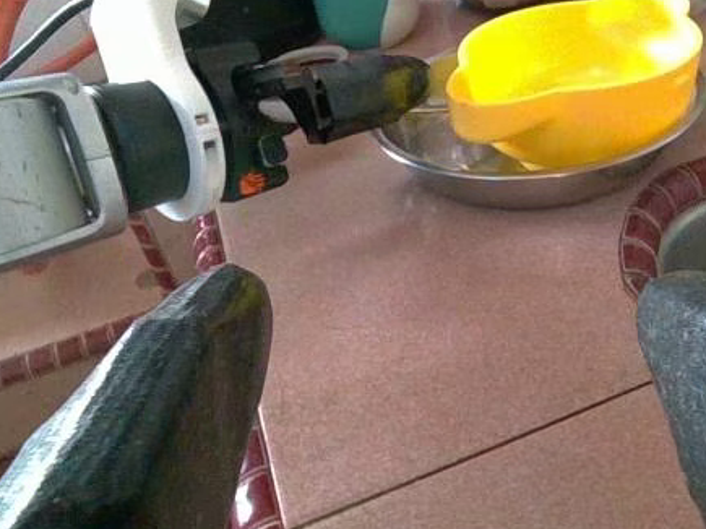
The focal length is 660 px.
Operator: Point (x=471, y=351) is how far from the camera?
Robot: about 232 millimeters
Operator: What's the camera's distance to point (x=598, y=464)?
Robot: about 185 millimeters
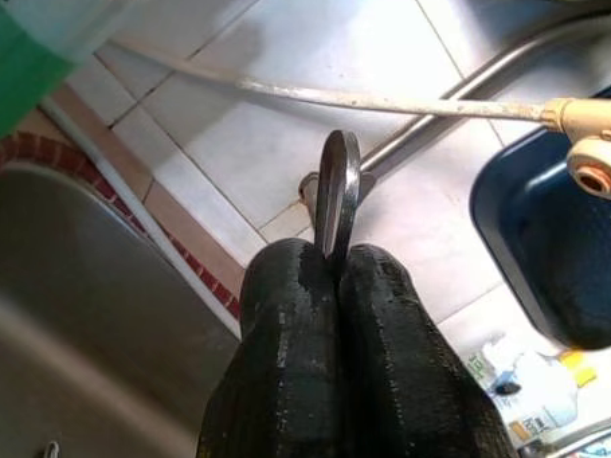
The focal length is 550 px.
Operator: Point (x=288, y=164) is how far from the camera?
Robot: about 496 millimeters
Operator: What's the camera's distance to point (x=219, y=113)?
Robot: about 467 millimeters
